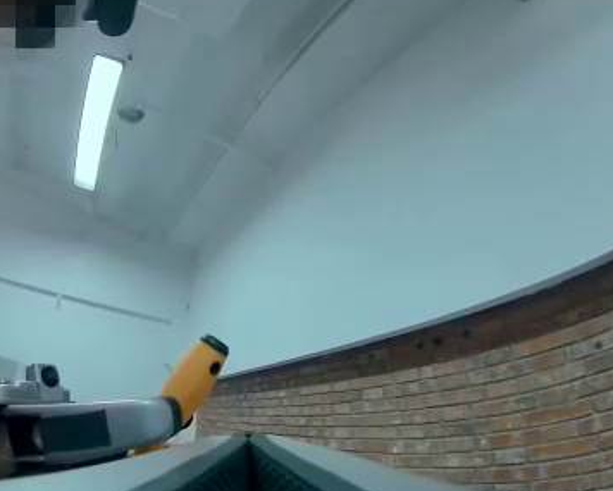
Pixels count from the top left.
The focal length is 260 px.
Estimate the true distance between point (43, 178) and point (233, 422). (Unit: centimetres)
339.2 centimetres
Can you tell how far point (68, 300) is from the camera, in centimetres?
192.5 centimetres
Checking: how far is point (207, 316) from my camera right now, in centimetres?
242.0 centimetres
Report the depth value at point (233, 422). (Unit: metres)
1.716 metres
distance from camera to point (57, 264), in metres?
2.006 metres
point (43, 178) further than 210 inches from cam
no
